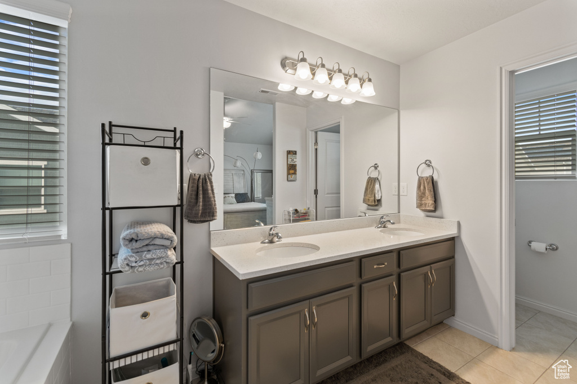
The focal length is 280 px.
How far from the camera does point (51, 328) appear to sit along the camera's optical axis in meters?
1.37

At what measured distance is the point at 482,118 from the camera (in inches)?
84.7

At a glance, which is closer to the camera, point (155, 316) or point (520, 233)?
point (155, 316)

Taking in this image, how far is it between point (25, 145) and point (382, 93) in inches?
104

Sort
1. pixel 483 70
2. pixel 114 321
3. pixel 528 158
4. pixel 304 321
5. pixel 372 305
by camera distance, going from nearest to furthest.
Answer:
1. pixel 114 321
2. pixel 304 321
3. pixel 372 305
4. pixel 483 70
5. pixel 528 158

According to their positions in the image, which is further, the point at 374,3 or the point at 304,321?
the point at 374,3

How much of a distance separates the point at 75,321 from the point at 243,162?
4.15 ft

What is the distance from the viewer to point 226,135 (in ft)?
5.97

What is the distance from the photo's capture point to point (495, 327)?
6.91 ft

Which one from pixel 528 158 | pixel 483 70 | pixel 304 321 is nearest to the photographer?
pixel 304 321

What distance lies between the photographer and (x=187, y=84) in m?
1.71

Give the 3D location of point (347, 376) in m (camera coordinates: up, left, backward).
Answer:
(-1.17, -0.37, -1.75)

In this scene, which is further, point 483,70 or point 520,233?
point 520,233

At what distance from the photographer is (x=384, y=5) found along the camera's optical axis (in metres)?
1.85

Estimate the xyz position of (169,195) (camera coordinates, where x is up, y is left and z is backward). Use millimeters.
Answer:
(-20, 605, -1408)

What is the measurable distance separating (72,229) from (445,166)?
2687 mm

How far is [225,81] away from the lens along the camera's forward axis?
1826mm

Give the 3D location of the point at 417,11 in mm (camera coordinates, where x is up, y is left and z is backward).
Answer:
(1249, -892, -1921)

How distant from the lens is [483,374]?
1.78 metres

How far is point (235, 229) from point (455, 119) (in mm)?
2001

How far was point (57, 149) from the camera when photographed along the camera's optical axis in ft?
4.74

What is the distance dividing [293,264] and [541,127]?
2.88 meters

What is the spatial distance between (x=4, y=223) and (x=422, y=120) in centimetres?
300
